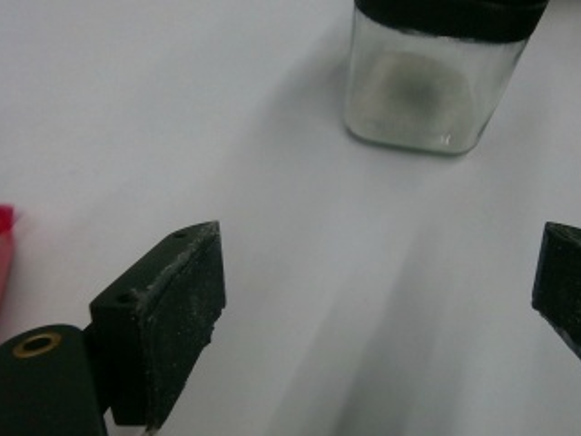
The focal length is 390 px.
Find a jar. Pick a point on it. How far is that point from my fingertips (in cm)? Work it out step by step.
Where the fingertips would meet: at (381, 240), depth ~ 11.2 cm
Jar: at (436, 49), depth ~ 15.4 cm
Ahead = object depth - fingertip depth = 15.4 - 11.2 = 4.2 cm
Right of the fingertips ~ 2.6 cm
Down from the fingertips ~ -7.2 cm
Straight-line distance = sqrt(ahead**2 + right**2 + down**2) = sqrt(4.2**2 + 2.6**2 + (-7.2)**2) = 8.7 cm
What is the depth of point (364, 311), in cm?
15.5
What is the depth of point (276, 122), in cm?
21.1
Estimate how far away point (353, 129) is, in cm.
20.2
